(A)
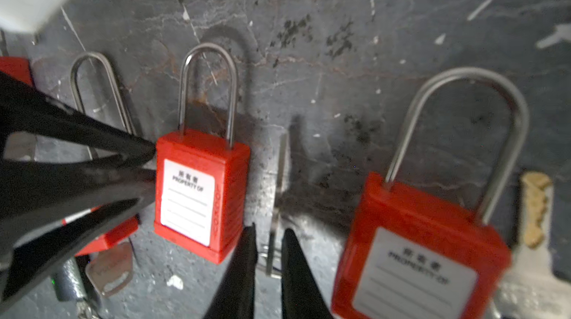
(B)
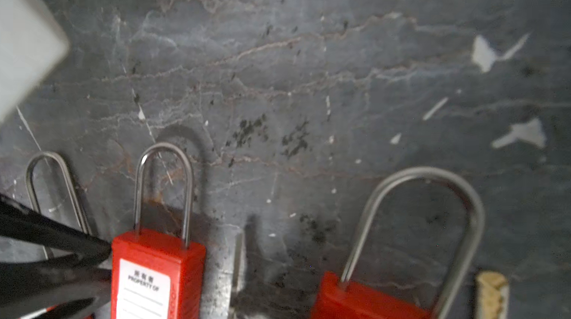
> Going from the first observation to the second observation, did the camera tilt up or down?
up
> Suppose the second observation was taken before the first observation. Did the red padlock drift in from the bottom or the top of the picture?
the bottom
